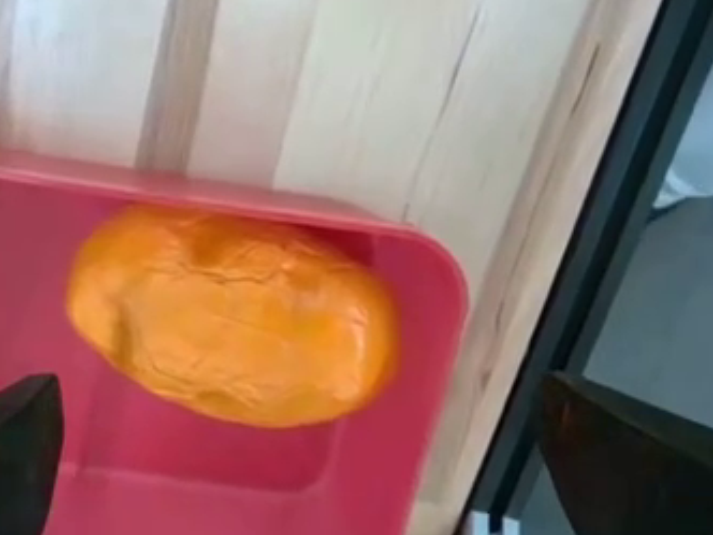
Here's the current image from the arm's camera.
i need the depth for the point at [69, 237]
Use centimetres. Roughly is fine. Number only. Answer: 21
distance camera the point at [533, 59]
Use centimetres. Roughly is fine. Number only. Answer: 22
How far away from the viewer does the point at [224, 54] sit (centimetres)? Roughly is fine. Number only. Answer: 21
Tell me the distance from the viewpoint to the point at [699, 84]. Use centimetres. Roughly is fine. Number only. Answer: 23
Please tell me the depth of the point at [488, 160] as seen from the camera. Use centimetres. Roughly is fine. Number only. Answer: 23
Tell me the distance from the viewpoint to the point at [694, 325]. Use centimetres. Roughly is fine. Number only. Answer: 113
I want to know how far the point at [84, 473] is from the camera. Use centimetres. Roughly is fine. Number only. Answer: 24
